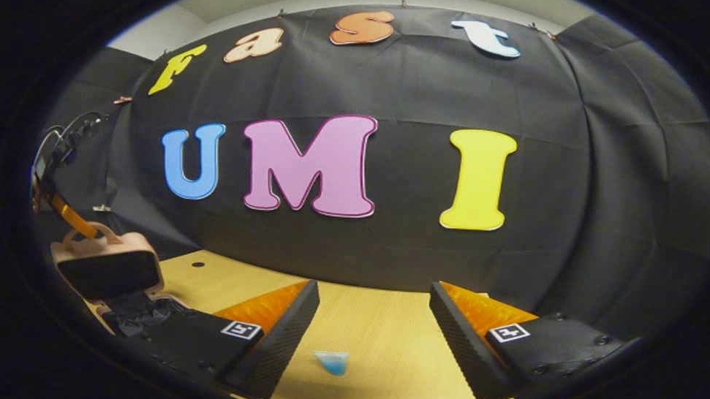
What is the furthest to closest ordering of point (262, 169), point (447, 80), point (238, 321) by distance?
point (262, 169) → point (447, 80) → point (238, 321)

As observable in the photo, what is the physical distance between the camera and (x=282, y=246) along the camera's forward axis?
62.1cm

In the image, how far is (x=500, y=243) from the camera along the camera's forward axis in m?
0.481

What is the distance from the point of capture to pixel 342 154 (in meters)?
0.519

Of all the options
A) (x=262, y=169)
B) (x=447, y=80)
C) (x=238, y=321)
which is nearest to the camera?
(x=238, y=321)

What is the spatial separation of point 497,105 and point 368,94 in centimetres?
33.2

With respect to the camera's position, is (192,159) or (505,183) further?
(192,159)

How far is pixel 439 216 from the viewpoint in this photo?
50.5 cm

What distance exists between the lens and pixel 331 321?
0.461 metres

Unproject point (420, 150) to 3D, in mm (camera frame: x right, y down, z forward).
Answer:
(147, -128, 484)

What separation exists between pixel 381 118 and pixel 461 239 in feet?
1.282

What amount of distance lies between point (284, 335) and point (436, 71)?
2.025 ft

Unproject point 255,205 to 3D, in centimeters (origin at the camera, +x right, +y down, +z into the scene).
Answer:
(-29.3, 1.8, 60.1)

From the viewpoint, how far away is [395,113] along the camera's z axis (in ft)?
1.570

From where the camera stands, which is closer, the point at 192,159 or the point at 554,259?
the point at 554,259

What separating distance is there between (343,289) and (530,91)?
0.881 metres

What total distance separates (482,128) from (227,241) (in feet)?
2.885

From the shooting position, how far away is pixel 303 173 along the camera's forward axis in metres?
0.548

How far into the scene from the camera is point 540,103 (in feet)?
1.231

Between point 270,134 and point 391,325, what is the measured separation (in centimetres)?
63.3

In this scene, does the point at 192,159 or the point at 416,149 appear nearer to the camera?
the point at 416,149

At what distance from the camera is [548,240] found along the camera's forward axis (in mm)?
439

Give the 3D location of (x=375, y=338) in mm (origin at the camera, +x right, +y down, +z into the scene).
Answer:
(37, 348, 392)
